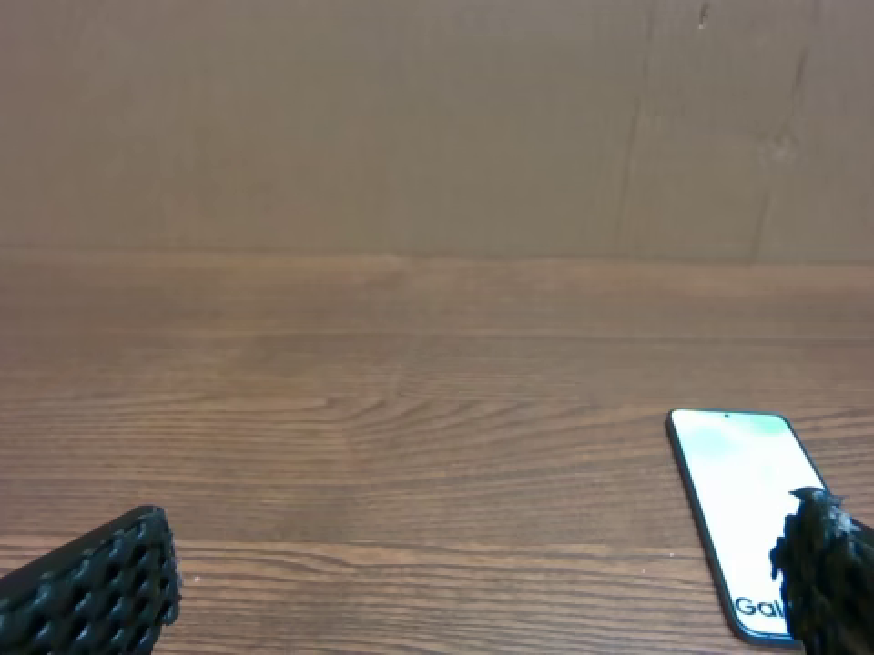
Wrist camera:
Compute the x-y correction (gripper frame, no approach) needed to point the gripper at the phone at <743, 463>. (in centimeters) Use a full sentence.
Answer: It's 16.4 cm to the right and 14.8 cm down in the gripper's frame.
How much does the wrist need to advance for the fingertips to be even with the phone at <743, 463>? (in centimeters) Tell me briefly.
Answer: Still 20.2 cm.
